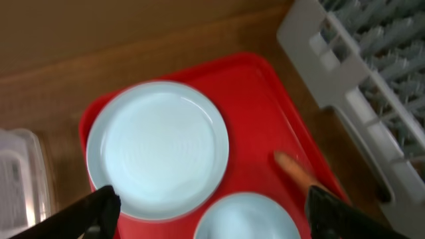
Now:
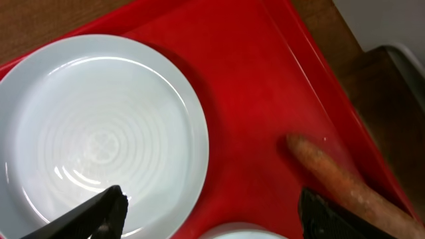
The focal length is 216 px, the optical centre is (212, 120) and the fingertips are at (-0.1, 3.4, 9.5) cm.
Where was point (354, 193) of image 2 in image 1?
[312, 185]
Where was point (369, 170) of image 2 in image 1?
[323, 176]
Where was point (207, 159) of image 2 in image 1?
[226, 160]
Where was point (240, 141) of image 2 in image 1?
[246, 153]
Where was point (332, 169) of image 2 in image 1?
[300, 171]
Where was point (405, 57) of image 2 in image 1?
[343, 117]
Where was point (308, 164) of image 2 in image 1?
[285, 167]
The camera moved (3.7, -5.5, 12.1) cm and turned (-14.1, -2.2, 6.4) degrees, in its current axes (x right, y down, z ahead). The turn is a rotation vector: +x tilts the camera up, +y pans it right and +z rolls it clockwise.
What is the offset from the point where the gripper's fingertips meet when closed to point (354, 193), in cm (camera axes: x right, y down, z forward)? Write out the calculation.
Match in image 1: (312, 185)
Lens distortion: small
Without the rotation = (312, 185) rotated by (14.1, 2.2, -6.4) degrees = (322, 119)
Parallax in y = 119 - 193 = -74 px
Pixels from centre = 119 - 120 = -1 px
Depth = (focal length * move down - pixels from centre * move ahead) / parallax = (216 * (-5.5) - (-1) * 12.1) / (-74) = (-1188 - (-12.1)) / (-74) = -1175.9 / (-74) = 15.9 cm
Right of the camera ≈ 10.6 cm
Down from the camera ≈ 5.5 cm
Offset = (right, down, depth) - fingertips = (10.6, 5.5, 15.9) - (-0.1, 3.4, 9.5) = (10.7, 2.1, 6.4) cm
Would the fingertips close on that exact spot? no
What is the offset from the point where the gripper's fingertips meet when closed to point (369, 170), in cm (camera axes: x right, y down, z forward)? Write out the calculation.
Match in image 1: (323, 176)
Lens distortion: small
Without the rotation = (323, 176) rotated by (14.1, 2.2, -6.4) degrees = (333, 109)
Parallax in y = 109 - 170 = -61 px
Pixels from centre = 109 - 120 = -11 px
Depth = (focal length * move down - pixels from centre * move ahead) / parallax = (216 * (-5.5) - (-11) * 12.1) / (-61) = (-1188 - (-133.1)) / (-61) = -1054.9 / (-61) = 17.3 cm
Right of the camera ≈ 12.7 cm
Down from the camera ≈ 4.1 cm
Offset = (right, down, depth) - fingertips = (12.7, 4.1, 17.3) - (-0.1, 3.4, 9.5) = (12.8, 0.7, 7.8) cm
Would the fingertips close on that exact spot? no
